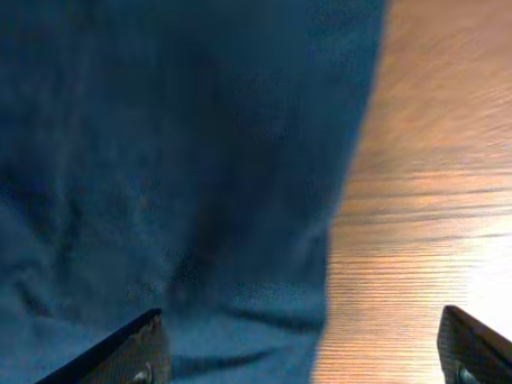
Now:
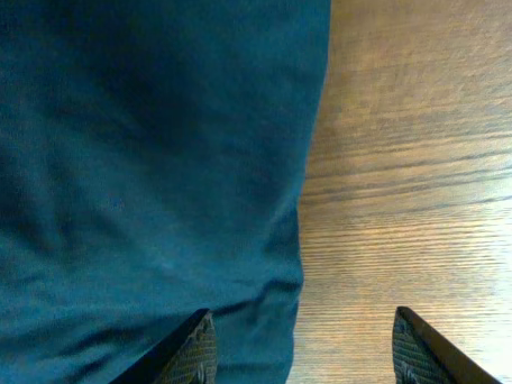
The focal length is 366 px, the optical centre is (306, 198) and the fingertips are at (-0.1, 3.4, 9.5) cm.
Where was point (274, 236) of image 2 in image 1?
[303, 257]
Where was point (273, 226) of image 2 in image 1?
[305, 244]
